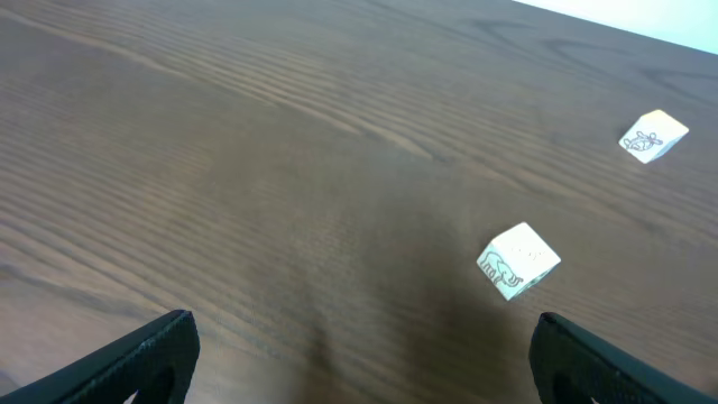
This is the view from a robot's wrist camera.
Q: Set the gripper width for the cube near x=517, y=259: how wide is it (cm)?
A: approximately 3.8 cm
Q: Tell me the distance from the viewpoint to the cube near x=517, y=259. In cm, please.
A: approximately 20.5 cm
